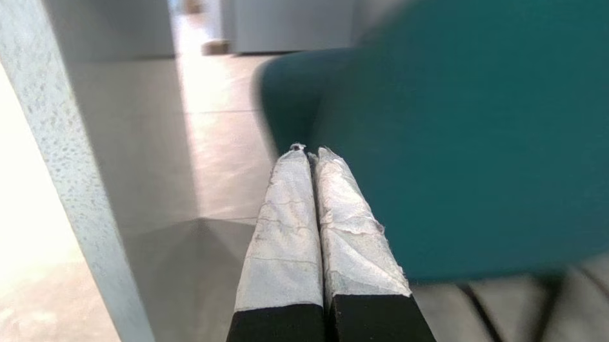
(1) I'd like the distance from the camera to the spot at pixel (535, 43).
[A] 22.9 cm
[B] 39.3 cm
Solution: [A]
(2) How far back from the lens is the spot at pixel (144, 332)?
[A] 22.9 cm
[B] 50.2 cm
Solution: [B]
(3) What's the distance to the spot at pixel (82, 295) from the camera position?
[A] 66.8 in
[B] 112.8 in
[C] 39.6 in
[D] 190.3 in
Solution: [C]
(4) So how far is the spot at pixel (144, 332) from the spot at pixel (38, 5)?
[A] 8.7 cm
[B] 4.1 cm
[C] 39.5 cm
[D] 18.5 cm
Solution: [C]
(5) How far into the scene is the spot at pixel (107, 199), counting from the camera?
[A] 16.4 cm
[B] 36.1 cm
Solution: [B]
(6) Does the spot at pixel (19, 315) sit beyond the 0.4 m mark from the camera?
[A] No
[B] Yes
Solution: [B]
